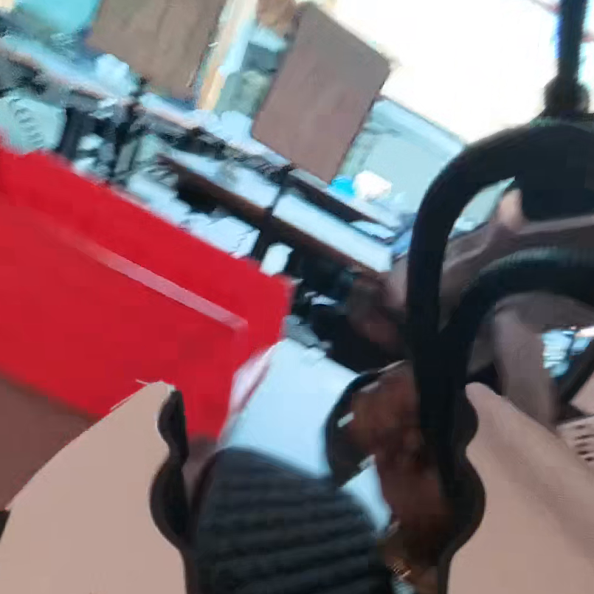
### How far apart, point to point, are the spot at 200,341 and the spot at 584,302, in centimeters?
Around 26.8 cm

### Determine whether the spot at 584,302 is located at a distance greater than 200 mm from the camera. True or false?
False

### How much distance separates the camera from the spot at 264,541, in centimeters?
Around 29.3 cm

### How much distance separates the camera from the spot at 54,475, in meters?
Around 0.094 m

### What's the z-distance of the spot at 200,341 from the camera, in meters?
Around 0.348 m

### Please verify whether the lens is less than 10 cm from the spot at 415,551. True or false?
False

